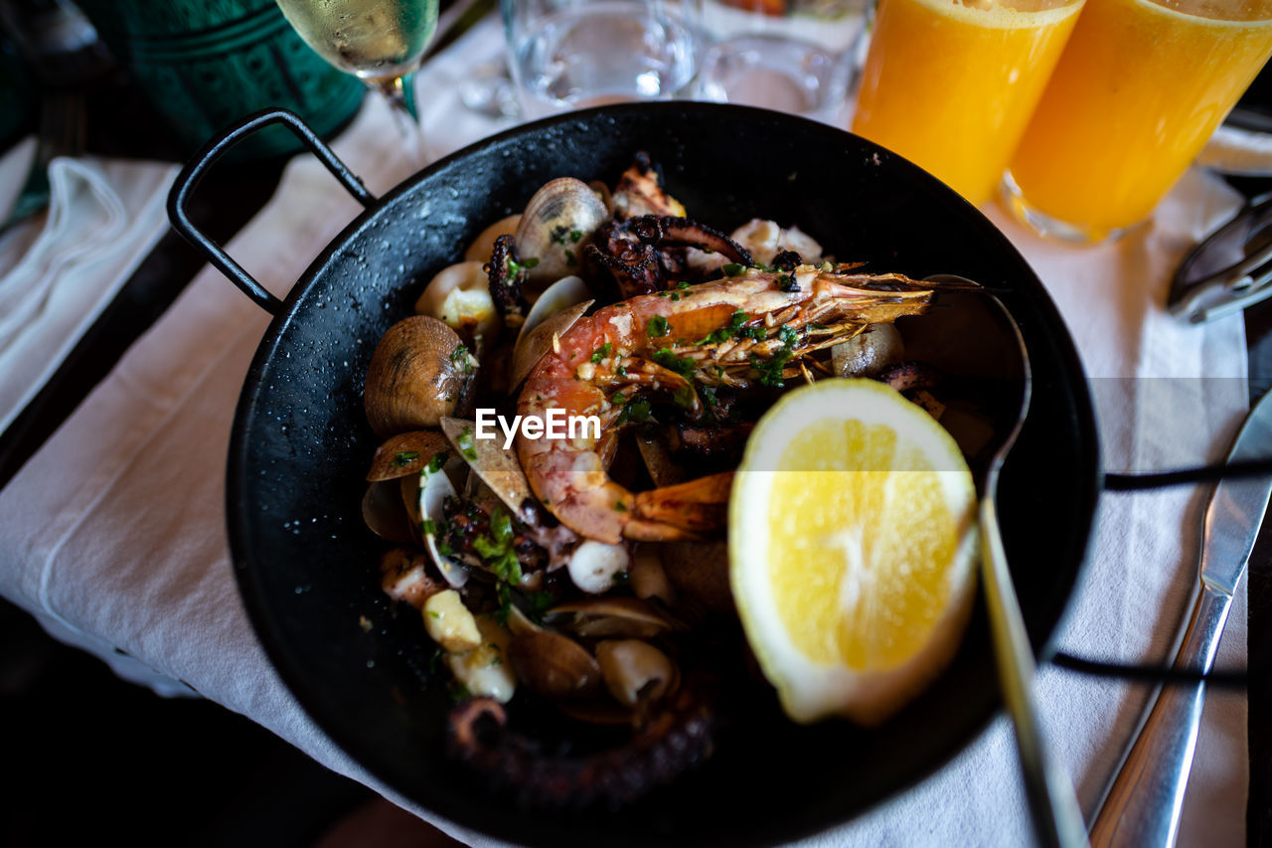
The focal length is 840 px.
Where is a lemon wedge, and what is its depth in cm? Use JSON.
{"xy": [851, 548], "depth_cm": 19.3}
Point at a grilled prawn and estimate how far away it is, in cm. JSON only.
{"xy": [681, 372], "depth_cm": 24.1}
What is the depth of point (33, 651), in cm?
34.1
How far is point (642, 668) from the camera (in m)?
0.203
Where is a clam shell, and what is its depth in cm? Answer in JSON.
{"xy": [609, 617], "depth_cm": 21.8}
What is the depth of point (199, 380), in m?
0.310
